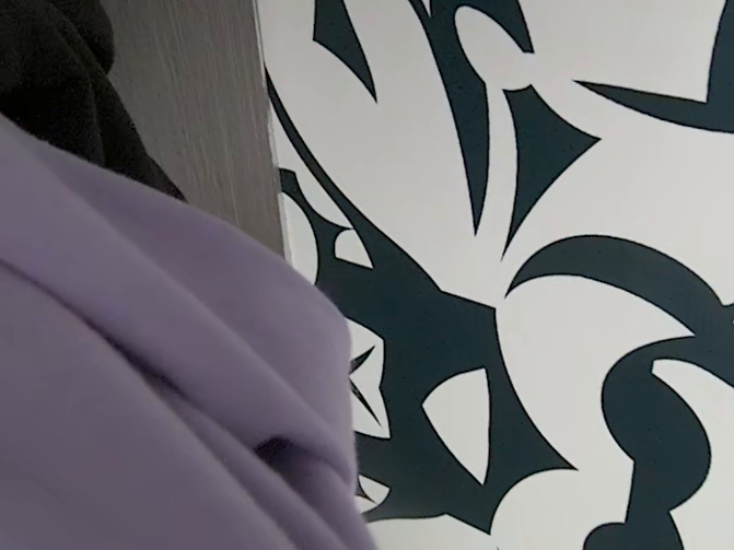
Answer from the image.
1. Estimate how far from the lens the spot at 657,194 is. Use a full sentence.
Relative to the camera, the spot at 657,194 sits at a depth of 41.5 cm.
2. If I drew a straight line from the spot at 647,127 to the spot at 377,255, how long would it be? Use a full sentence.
The direct distance between the spot at 647,127 and the spot at 377,255 works out to 23.4 cm.
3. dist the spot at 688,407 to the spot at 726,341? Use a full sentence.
The estimated distance from the spot at 726,341 to the spot at 688,407 is 5.7 cm.
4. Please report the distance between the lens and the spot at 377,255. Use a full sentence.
Looking through the camera, the spot at 377,255 is about 57.4 cm away.
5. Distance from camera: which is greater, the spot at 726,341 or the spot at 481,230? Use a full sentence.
Between the spot at 726,341 and the spot at 481,230, the more distant from the lens is the spot at 481,230.
